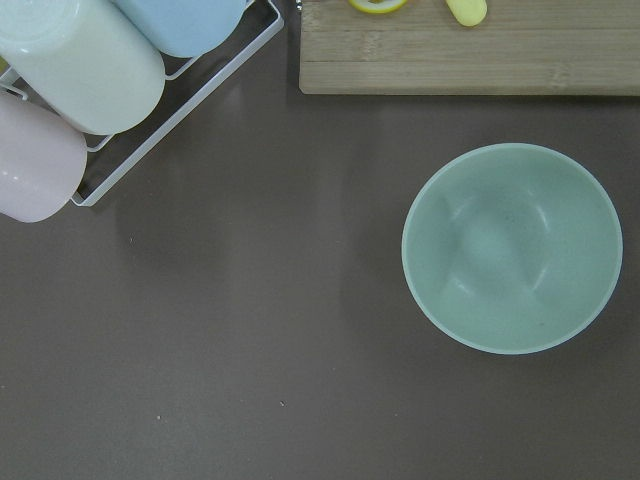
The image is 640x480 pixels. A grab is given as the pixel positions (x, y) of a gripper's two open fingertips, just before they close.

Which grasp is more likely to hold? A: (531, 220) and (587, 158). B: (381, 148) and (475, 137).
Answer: A

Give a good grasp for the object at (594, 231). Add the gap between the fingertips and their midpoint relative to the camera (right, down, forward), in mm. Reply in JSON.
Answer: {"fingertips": [[509, 209], [529, 137]], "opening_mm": 52, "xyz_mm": [139, -49, 326]}

